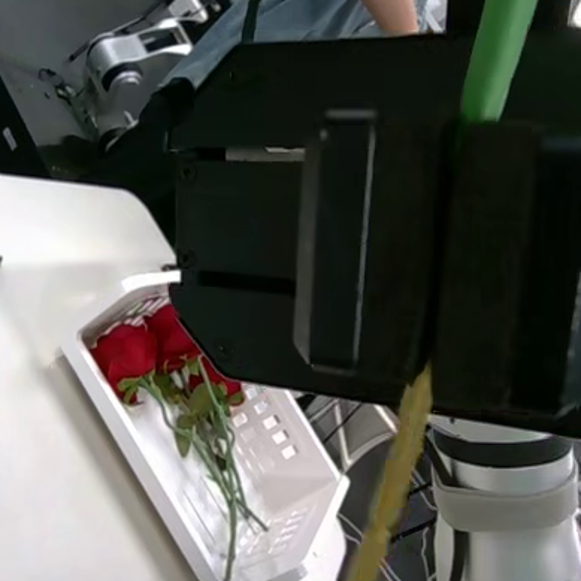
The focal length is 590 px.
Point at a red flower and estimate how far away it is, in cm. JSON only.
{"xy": [124, 351], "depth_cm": 64.2}
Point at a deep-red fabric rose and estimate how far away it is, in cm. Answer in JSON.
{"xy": [175, 344], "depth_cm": 69.0}
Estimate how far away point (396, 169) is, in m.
0.071
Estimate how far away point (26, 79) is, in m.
2.173
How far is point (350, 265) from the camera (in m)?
0.075
